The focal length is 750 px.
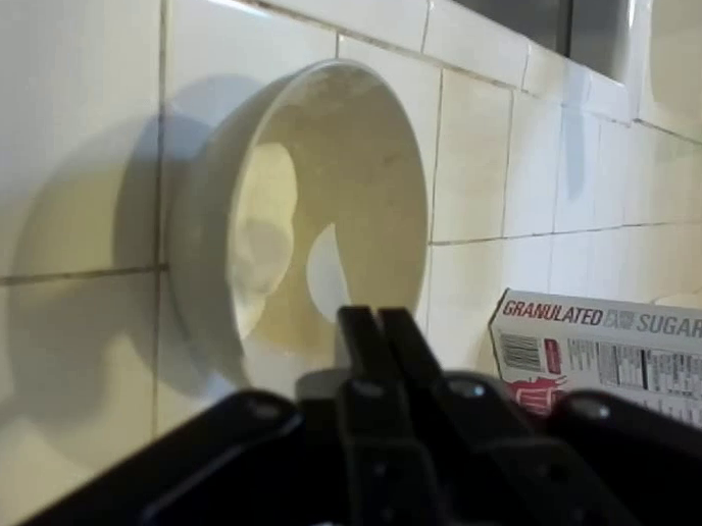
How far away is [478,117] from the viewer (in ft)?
1.60

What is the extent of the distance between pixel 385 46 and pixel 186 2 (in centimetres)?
14.2

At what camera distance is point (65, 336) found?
0.759 ft

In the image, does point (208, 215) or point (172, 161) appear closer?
point (208, 215)

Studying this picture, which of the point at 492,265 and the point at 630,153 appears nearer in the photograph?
the point at 492,265

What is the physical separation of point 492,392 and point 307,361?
15.7cm

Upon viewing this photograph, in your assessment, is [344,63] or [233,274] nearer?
[233,274]

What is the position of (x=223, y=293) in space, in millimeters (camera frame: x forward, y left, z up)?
(209, 36, -9)

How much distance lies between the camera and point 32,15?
0.21 meters

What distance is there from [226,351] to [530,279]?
422 millimetres

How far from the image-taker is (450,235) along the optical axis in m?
0.47

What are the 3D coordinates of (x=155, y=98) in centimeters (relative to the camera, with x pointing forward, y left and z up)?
(25.5, 6.8, 5.8)

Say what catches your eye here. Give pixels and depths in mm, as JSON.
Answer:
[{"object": "spoon", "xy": [327, 277], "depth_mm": 306}, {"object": "bowl", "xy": [197, 253], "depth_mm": 221}]

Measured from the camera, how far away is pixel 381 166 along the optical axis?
11.70 inches

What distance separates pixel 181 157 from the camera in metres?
0.27

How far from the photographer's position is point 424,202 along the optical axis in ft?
1.00

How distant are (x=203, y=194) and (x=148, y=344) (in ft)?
0.23

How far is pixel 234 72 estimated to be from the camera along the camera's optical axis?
0.29 meters
